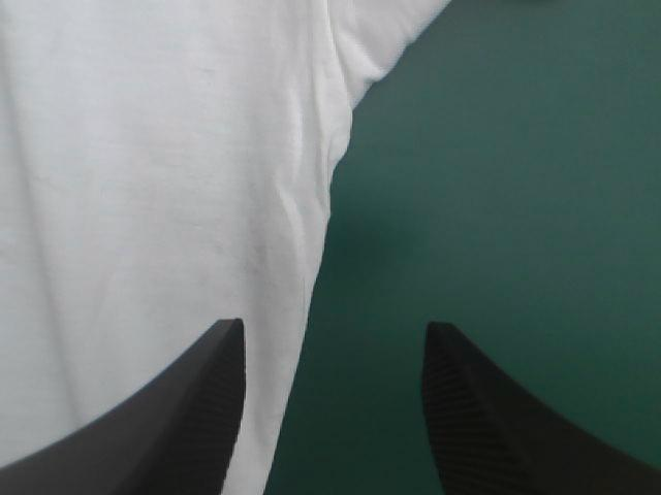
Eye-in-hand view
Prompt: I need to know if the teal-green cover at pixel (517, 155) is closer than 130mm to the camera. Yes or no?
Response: no

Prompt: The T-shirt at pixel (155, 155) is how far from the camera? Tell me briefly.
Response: The distance from the camera to the T-shirt at pixel (155, 155) is 18.8cm.

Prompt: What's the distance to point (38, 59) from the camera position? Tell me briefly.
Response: The distance from the camera to point (38, 59) is 18.1cm.

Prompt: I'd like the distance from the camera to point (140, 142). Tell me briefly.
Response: The camera sees point (140, 142) at a depth of 18.7cm.

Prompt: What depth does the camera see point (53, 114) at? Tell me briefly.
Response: The depth of point (53, 114) is 18.3cm.

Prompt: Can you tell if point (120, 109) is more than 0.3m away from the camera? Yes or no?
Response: no

